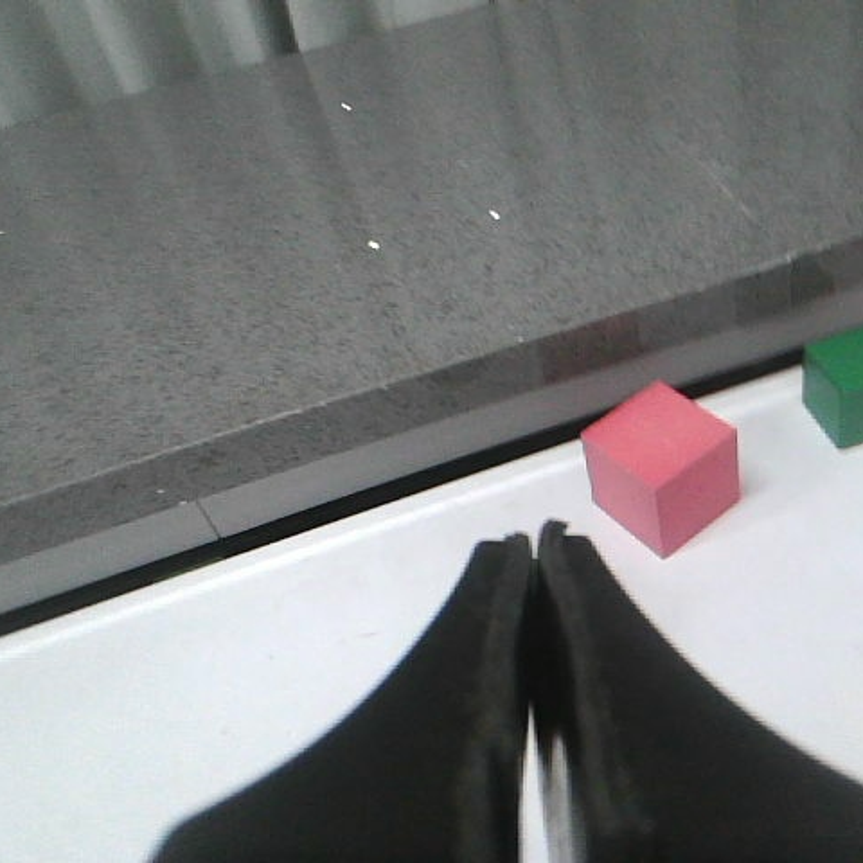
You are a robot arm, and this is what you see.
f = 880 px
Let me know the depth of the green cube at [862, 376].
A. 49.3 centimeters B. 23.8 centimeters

A. 49.3 centimeters

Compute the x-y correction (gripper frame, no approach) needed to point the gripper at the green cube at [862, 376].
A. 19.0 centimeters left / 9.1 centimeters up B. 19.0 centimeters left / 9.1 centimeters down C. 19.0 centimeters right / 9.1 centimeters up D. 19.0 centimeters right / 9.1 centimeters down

D. 19.0 centimeters right / 9.1 centimeters down

